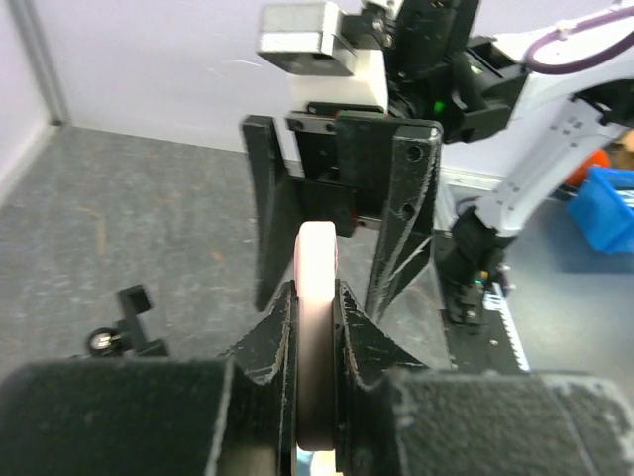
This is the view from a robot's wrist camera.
Give an estimate of the distance between the point at <395, 190> and the point at <180, 122>. Answer in inches. A rough figure will do. 27 in
In three-dimensional space, how far apart are the point at <200, 105> and the point at <93, 253> (inches)? A rough figure will do. 14 in
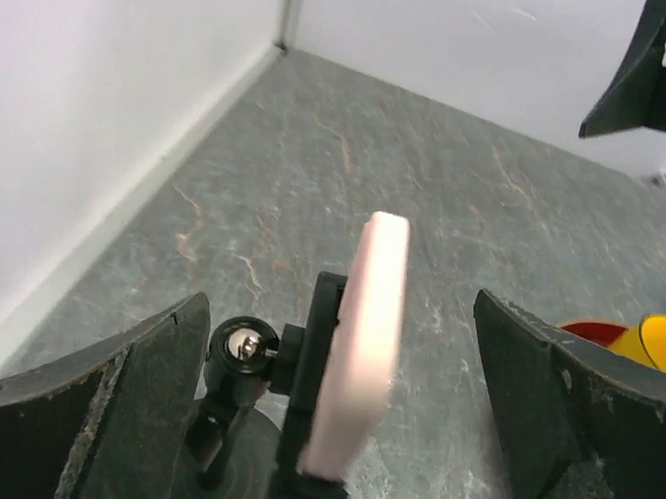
Give an estimate of the distance between the point at <640, 435> and the point at <75, 131>. Answer in inches. A rough figure will do. 16 in
In three-dimensional space, how far apart are the point at <81, 247> and the point at <108, 86> (inches)? A rough figure will do. 5 in
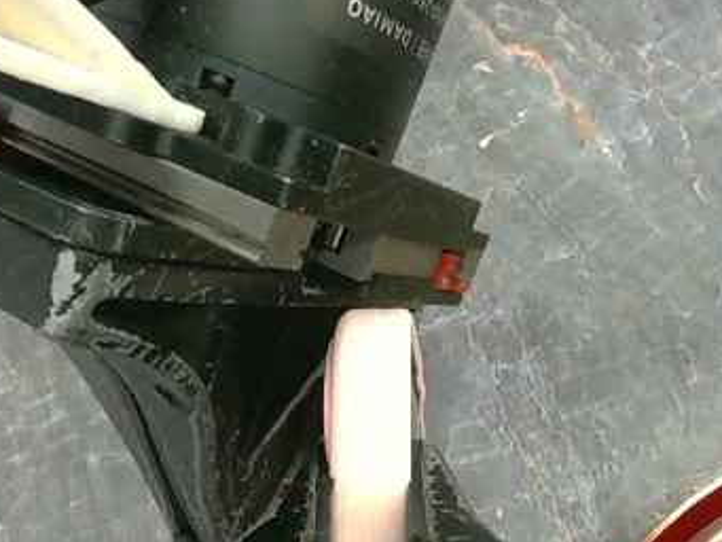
Give an estimate of the distance between the point at <401, 56> and the point at <236, 43>. Answer in inches. A rough figure will do. 1 in
In three-dimensional space, how far apart are the point at <405, 456> and the point at <441, 413> (inches)? A rough figure will do. 10 in
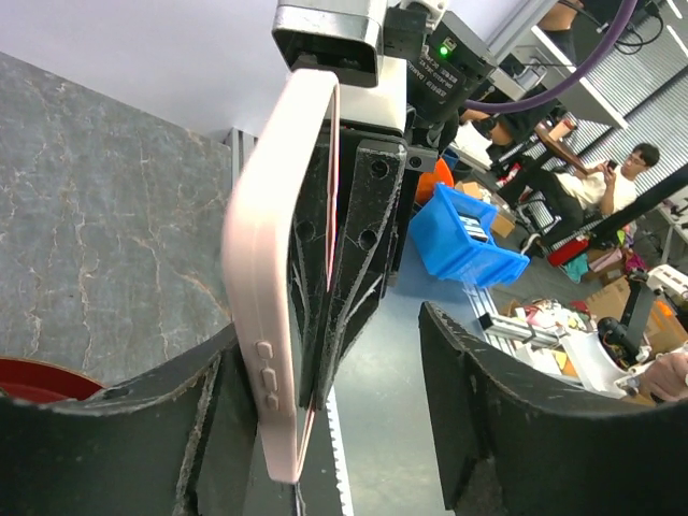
Give an estimate of the distance between the point at <515, 396> and the point at <178, 481>. Answer in inches. A rough figure will do. 2 in
In three-dimensional space, how far apart are the point at <500, 88> and the point at <418, 98> (inches)? A rough figure will do. 30 in
